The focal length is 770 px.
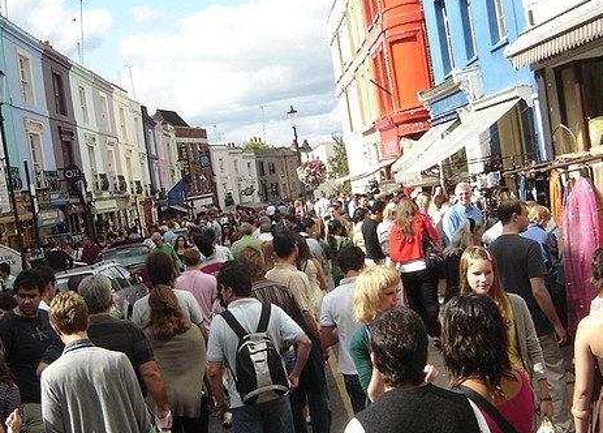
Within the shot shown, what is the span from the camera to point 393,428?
261 cm

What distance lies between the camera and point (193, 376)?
5.77 metres

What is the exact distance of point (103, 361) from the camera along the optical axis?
4.25m

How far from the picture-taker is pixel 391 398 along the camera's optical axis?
2.71 meters

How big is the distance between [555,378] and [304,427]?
209 centimetres

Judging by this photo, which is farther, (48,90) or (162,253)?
(48,90)

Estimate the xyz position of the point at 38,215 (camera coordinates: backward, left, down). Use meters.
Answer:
(-26.70, 9.08, -0.02)

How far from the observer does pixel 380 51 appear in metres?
28.8

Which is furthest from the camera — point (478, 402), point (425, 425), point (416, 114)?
point (416, 114)

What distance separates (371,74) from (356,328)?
27672mm

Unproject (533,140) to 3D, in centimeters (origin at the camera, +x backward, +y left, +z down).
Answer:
(-1507, -449, -147)

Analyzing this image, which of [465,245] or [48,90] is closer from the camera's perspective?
[465,245]

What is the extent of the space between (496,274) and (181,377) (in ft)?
8.02

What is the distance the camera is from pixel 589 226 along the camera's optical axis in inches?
301

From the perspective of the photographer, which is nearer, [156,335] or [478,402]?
[478,402]

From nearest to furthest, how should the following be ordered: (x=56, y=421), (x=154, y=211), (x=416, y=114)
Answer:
(x=56, y=421) → (x=416, y=114) → (x=154, y=211)

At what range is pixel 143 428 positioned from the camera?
4.40 meters

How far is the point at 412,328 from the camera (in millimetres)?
2930

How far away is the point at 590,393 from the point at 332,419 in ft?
12.2

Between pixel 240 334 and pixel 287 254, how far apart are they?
2.32 metres

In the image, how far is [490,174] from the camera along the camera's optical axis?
11786 mm

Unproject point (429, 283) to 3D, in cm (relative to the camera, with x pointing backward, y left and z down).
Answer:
(-918, -152, 80)

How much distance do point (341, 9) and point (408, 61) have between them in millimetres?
13980
